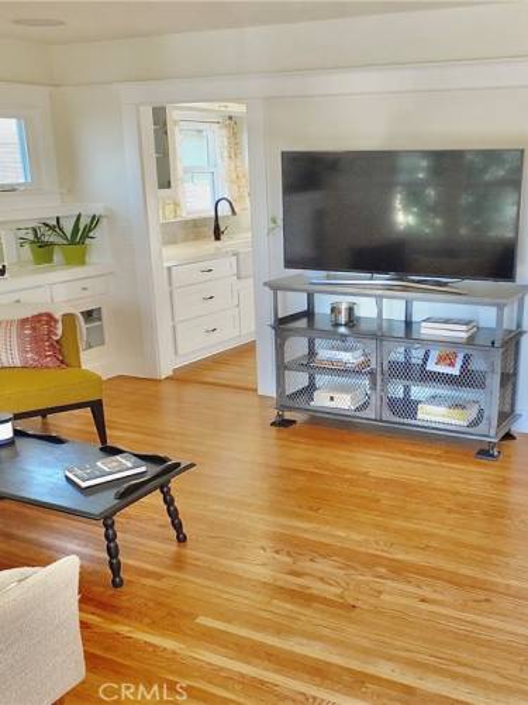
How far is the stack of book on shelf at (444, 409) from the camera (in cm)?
391.8
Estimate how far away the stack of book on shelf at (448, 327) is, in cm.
384.6
